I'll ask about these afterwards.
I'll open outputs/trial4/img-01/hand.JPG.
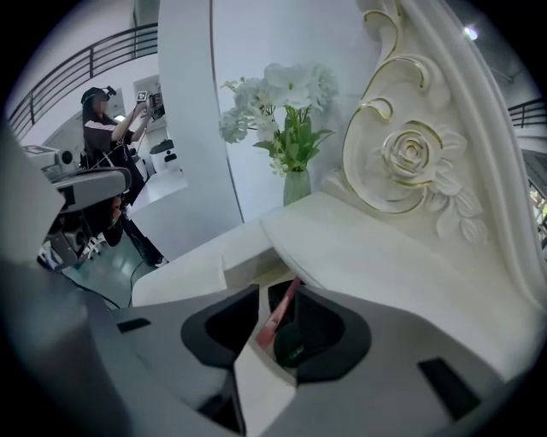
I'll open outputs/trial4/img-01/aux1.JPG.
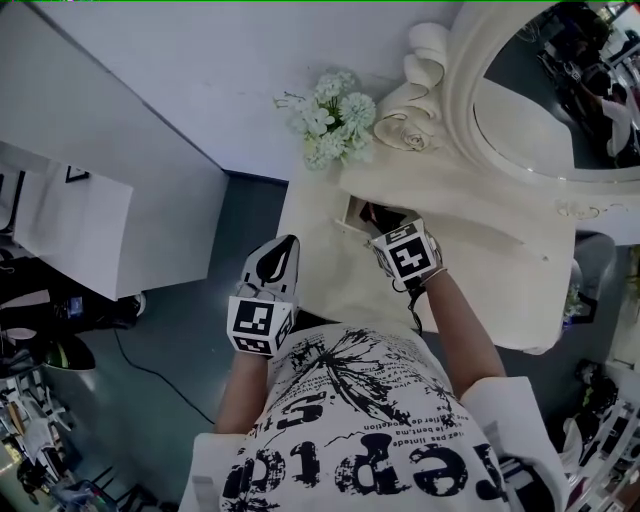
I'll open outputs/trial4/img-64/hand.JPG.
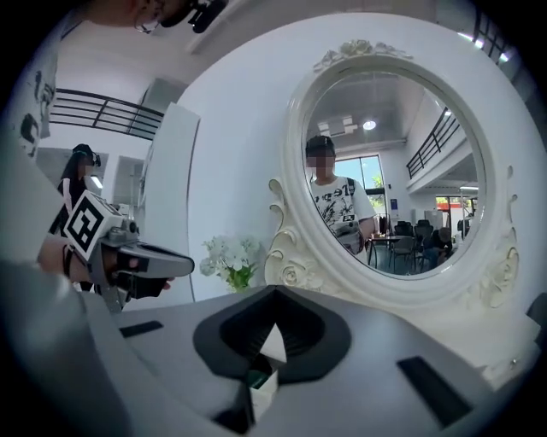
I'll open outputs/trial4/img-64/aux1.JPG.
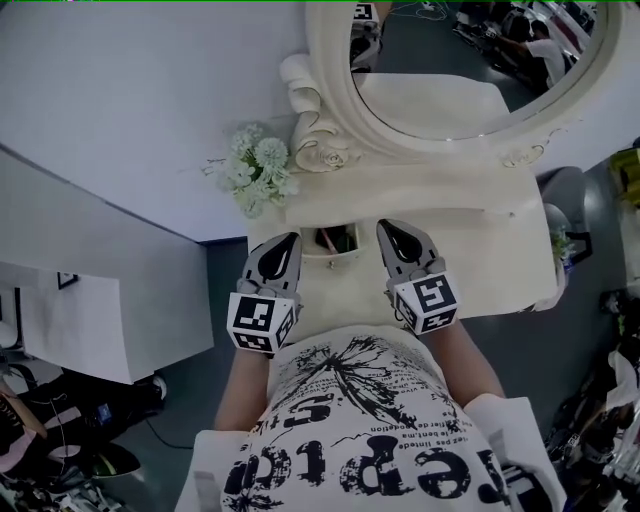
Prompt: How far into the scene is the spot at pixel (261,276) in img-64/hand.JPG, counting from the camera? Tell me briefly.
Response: 365 mm, roughly.

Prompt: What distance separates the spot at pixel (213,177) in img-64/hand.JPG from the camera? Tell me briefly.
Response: Looks like 554 mm.

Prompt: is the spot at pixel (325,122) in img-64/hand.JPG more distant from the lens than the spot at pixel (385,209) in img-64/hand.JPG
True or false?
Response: true

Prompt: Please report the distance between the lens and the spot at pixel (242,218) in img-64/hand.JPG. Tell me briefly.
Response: Roughly 446 mm.

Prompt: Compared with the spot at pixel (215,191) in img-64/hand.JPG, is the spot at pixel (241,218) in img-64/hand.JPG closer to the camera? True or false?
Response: true

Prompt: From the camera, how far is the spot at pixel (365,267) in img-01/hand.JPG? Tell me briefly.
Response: That's 108 mm.

